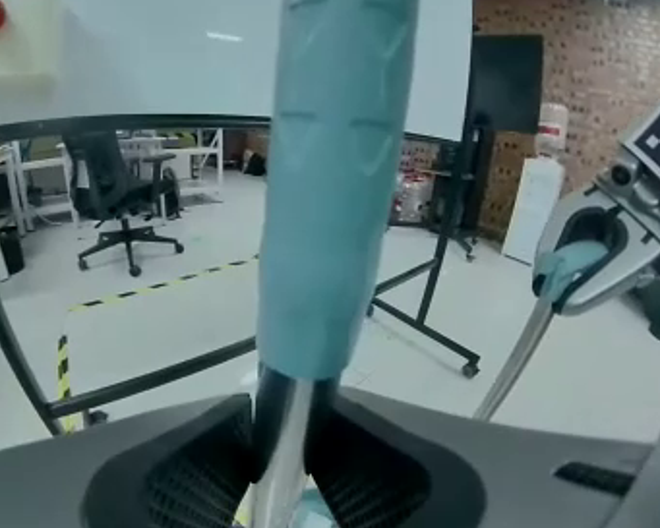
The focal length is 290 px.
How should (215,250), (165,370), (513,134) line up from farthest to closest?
(513,134)
(215,250)
(165,370)

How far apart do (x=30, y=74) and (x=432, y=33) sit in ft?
2.783

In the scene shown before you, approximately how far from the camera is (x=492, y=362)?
1.211m

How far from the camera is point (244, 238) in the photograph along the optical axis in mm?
2094

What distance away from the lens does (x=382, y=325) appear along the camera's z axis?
1354 millimetres

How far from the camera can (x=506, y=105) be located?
5.974 feet

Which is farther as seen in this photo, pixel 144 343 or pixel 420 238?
pixel 420 238

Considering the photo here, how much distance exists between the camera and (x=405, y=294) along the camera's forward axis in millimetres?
1654

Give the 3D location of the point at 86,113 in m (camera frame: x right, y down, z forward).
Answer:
(-0.279, -0.180, 0.242)

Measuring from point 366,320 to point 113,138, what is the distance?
1.533 m

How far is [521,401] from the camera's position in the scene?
1.027 metres

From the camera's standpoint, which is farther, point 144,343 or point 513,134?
point 513,134

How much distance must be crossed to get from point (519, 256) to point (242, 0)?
266.4 centimetres

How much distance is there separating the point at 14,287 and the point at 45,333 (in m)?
0.602

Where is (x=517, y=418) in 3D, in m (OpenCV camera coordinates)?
(0.700, 0.558, 0.951)

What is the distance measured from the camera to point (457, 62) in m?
0.766

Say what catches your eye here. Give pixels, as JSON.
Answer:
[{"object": "broom handle", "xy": [330, 109]}]

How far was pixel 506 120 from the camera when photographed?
6.107 ft
